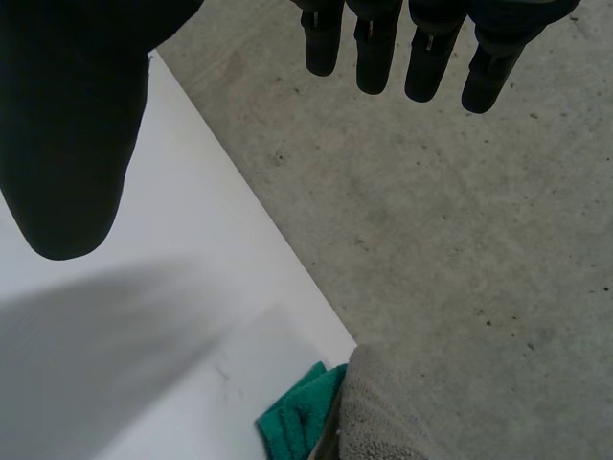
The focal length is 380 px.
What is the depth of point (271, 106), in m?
0.67
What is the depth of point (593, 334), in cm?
59.3
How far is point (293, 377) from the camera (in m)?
0.39
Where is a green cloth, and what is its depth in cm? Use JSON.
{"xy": [297, 417], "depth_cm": 27.6}
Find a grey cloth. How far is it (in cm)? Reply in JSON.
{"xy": [383, 413], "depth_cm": 26.7}
